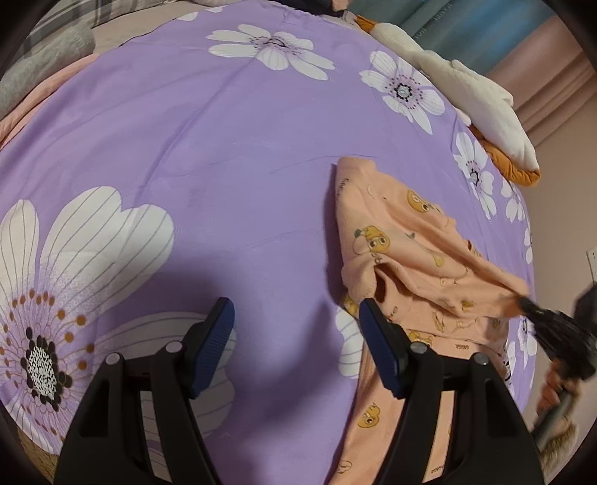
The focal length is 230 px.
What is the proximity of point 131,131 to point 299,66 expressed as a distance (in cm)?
28.6

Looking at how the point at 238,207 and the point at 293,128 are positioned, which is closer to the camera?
the point at 238,207

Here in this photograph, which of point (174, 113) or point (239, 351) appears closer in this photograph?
point (239, 351)

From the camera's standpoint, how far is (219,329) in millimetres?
90

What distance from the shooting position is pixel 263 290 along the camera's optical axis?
0.14 metres

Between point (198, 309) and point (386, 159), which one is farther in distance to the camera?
point (386, 159)

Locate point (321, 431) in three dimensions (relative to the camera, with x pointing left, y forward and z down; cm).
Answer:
(-1.3, 10.8, 11.9)

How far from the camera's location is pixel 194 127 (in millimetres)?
157

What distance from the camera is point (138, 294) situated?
100 millimetres

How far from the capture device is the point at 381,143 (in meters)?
0.28

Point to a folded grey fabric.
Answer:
(44, 56)

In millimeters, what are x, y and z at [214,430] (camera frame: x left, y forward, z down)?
(46, 86, 100)

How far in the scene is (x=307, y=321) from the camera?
139mm

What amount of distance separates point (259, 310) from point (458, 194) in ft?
1.40

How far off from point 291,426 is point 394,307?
0.358ft

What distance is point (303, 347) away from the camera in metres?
0.13

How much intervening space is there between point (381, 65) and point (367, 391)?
61.3 cm

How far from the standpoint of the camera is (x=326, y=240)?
0.566ft
